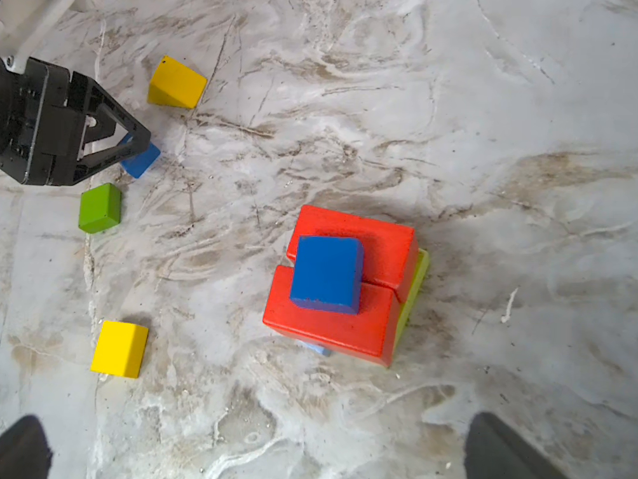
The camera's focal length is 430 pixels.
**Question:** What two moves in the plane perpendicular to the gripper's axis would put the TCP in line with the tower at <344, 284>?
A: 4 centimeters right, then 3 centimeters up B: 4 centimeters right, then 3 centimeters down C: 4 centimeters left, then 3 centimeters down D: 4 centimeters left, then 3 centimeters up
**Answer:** B

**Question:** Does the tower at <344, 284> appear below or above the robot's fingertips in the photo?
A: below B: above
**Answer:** B

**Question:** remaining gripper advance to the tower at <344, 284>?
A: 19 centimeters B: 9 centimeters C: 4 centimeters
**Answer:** B

